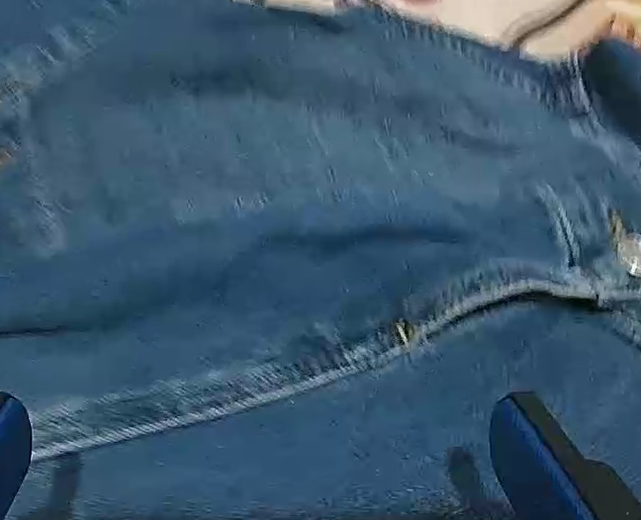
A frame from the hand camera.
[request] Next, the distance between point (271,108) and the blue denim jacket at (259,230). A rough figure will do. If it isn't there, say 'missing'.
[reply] around 0.06 m
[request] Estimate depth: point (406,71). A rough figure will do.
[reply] around 0.24 m
